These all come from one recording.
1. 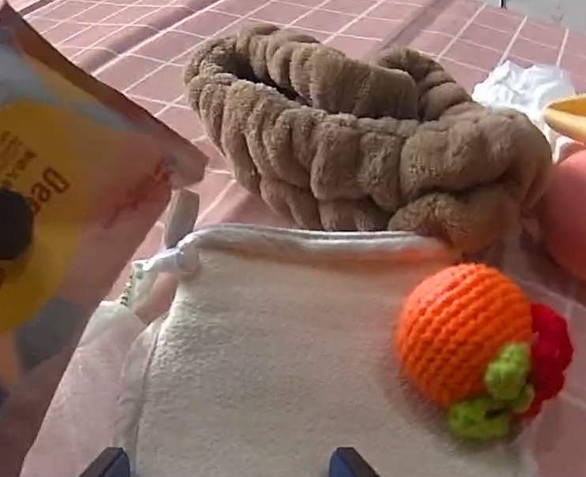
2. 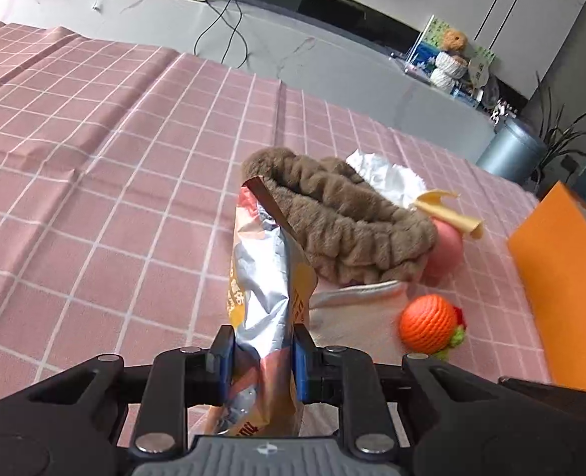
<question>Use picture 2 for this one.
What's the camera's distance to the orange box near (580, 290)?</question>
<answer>0.319 metres</answer>
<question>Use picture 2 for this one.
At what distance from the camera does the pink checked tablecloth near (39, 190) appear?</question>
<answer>0.255 metres</answer>
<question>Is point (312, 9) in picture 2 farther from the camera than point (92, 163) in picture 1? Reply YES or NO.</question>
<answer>YES</answer>
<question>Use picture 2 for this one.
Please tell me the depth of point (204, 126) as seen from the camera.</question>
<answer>0.403 metres</answer>
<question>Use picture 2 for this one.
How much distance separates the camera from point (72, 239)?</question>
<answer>0.238 metres</answer>
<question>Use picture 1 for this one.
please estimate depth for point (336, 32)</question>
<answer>0.429 metres</answer>
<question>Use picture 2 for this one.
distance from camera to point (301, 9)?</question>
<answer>1.510 metres</answer>
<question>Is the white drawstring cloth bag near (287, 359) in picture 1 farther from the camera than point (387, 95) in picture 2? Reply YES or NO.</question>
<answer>NO</answer>
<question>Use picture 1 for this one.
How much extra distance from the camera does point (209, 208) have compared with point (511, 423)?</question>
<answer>0.090 metres</answer>
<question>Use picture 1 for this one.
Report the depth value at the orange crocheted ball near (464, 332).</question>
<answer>0.166 metres</answer>
